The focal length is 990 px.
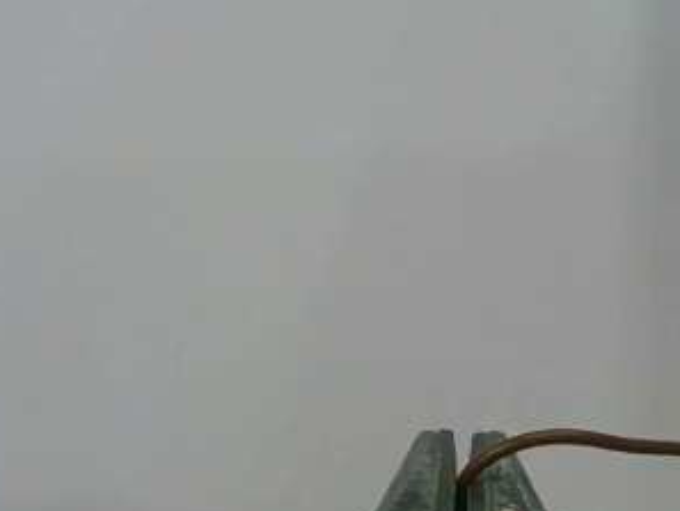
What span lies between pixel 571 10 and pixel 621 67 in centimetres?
6.1

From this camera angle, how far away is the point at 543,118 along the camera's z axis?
0.732 m

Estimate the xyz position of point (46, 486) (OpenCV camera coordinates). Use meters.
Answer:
(-0.179, 0.144, 0.634)

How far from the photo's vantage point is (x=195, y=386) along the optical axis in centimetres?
66.1

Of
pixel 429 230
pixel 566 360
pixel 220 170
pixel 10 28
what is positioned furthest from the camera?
pixel 566 360

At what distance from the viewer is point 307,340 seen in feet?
2.242

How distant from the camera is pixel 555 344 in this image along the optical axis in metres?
0.749

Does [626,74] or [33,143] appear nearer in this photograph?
[33,143]

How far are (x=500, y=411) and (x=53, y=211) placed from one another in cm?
34.2

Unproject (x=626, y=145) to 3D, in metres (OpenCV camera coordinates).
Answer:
(0.224, -0.086, 0.757)

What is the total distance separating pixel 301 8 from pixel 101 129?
150 millimetres

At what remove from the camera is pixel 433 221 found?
70.9cm

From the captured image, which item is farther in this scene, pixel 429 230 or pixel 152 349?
pixel 429 230

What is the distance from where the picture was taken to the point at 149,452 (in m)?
0.654

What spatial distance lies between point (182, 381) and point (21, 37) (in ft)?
0.746

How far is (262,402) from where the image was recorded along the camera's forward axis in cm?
67.5

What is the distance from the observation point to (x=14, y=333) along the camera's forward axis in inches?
24.53

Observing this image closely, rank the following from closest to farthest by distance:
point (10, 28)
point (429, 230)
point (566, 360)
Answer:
1. point (10, 28)
2. point (429, 230)
3. point (566, 360)

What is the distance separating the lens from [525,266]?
736 mm

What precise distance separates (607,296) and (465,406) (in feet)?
0.481

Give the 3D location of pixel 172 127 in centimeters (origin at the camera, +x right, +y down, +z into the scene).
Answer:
(-10.1, -7.9, 64.6)

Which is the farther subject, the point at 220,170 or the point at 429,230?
the point at 429,230

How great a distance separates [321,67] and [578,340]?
0.933 ft
